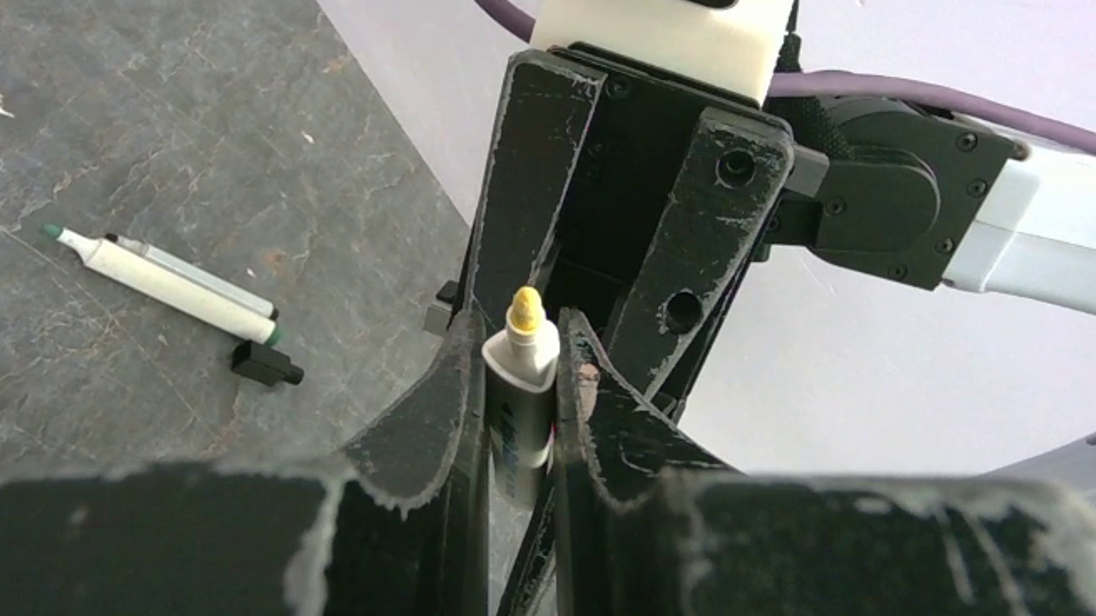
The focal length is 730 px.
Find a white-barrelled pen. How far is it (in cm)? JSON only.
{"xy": [107, 259], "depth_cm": 28.7}
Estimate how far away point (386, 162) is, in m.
0.563
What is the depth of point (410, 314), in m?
0.477
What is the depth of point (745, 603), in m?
0.031
